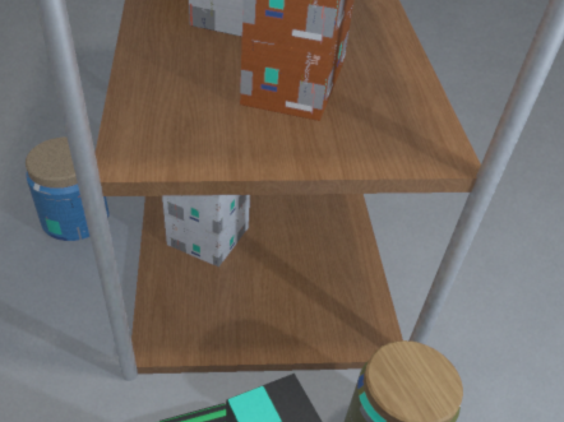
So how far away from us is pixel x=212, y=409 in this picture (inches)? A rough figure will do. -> Maybe 21 inches.
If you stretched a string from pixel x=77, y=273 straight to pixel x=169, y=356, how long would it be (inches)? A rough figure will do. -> I get 7 inches.
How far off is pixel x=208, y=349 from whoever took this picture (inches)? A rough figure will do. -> Roughly 23 inches from the viewpoint.
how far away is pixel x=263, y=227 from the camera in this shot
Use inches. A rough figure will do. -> It's roughly 29 inches from the lens.
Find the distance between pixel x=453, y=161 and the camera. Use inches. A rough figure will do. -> Roughly 18 inches from the viewpoint.
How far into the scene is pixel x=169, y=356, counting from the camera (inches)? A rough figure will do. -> Depth: 23 inches.
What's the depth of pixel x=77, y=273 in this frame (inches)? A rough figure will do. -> Close to 26 inches.
